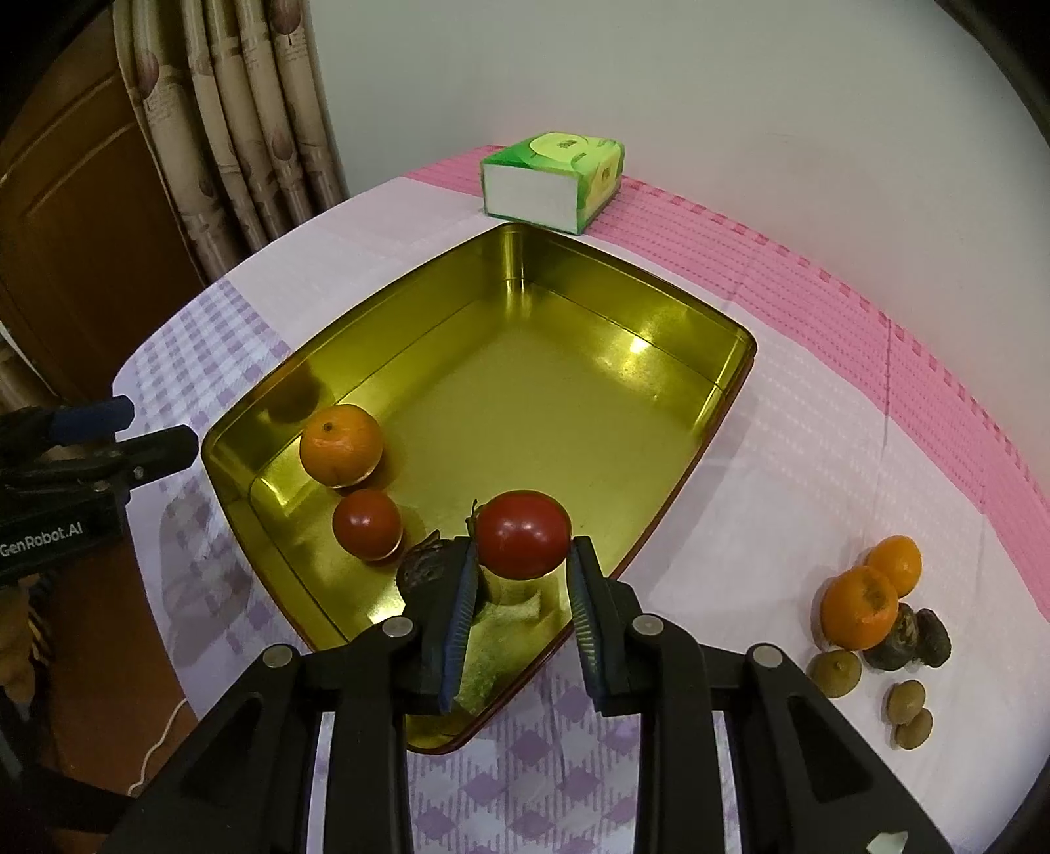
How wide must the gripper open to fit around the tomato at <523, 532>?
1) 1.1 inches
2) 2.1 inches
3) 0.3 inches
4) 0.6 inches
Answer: 1
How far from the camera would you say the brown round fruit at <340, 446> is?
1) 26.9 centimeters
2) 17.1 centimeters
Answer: 2
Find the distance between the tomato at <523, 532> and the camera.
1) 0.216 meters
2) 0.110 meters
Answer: 2
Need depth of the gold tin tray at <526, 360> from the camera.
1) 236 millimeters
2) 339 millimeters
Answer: 1
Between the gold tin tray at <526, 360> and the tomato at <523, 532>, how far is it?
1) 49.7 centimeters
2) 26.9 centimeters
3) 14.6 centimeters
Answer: 3
